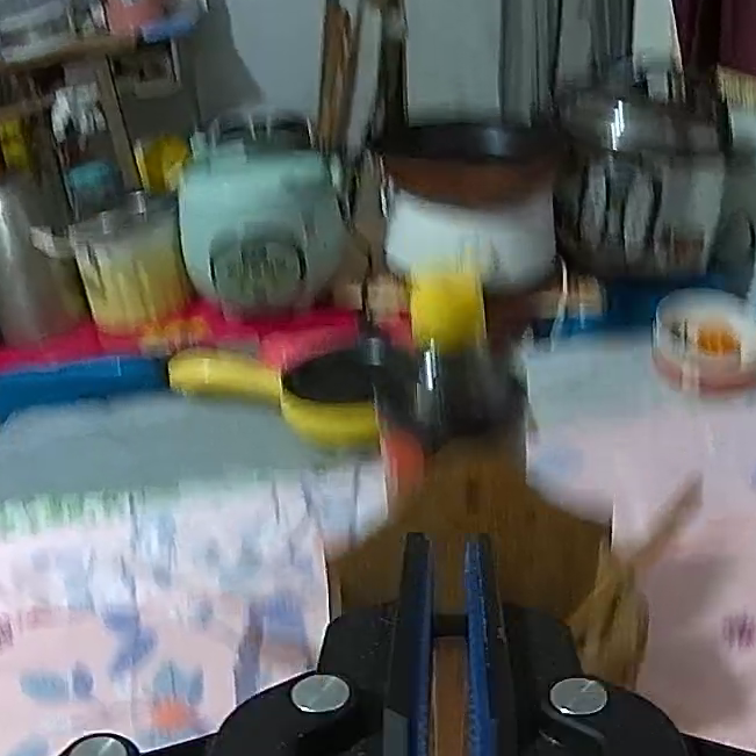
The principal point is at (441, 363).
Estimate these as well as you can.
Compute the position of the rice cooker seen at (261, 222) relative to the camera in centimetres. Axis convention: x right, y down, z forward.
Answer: (-21.9, -18.0, 80.3)
